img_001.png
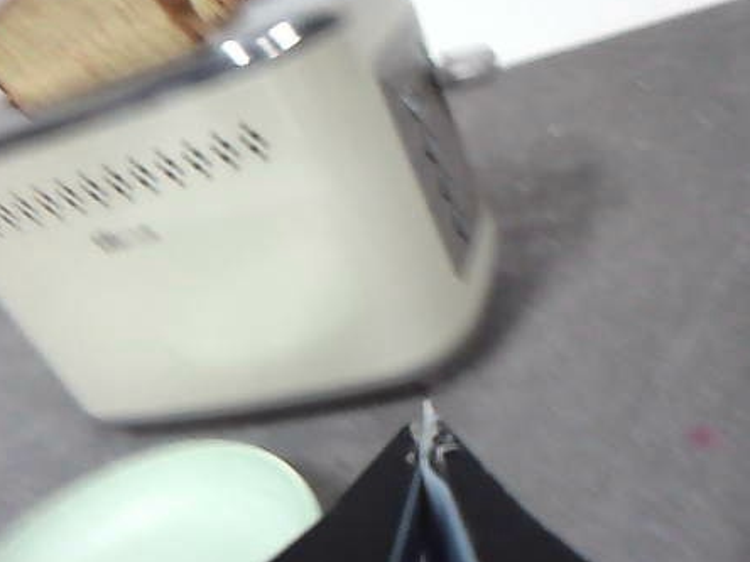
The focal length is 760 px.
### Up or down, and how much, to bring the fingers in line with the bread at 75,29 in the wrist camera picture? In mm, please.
up 61

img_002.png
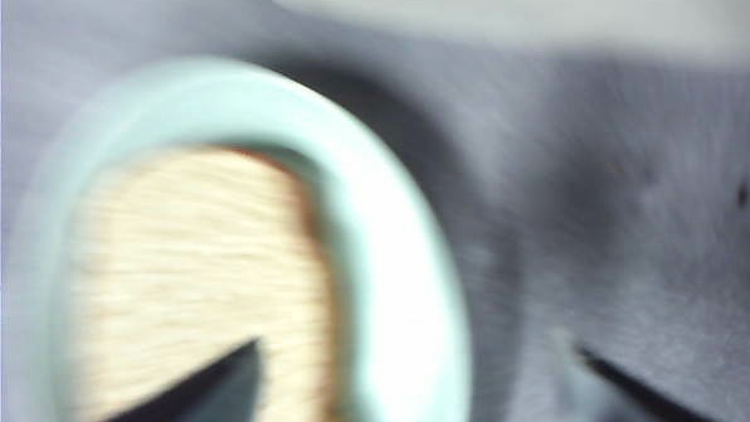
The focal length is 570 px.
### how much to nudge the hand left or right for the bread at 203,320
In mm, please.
left 73

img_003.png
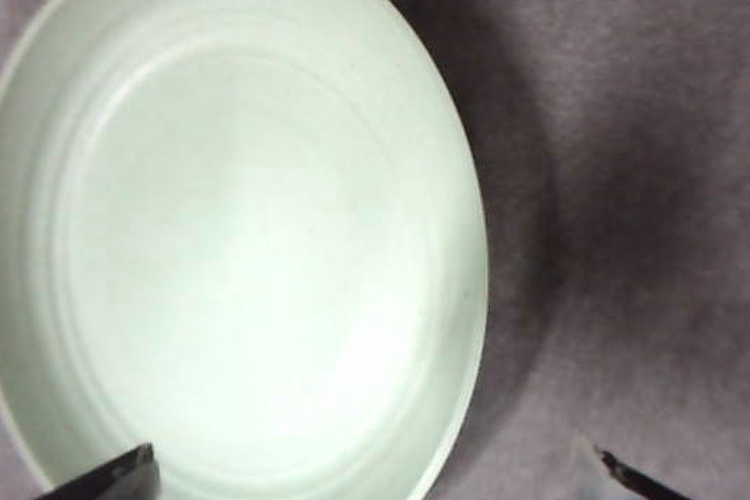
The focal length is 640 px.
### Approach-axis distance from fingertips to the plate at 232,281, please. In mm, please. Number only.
91

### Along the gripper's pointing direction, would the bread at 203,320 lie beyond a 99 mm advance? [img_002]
No.

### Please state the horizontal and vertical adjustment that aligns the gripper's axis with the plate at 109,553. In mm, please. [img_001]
left 146, then down 166

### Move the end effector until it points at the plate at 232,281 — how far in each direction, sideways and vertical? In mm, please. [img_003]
left 45, then up 12

